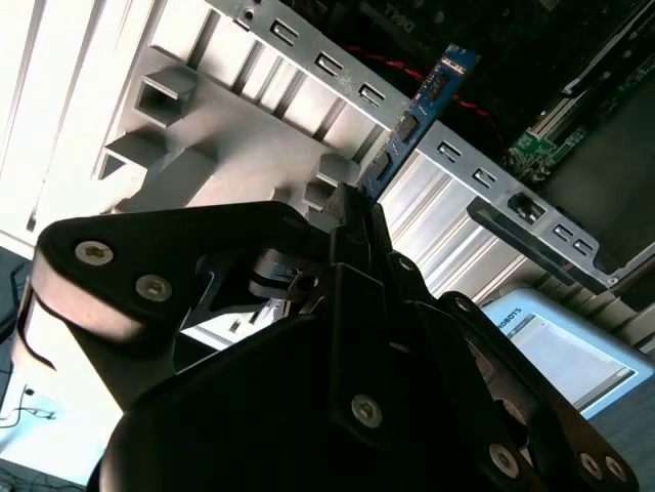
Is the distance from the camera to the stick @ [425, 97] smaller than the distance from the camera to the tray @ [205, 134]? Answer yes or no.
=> Yes.
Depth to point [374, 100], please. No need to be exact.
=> Roughly 18 cm.
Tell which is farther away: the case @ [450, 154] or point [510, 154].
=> Looks like point [510, 154].
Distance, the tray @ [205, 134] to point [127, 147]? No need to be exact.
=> The distance is about 6 cm.
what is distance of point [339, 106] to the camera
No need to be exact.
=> Looks like 34 cm.
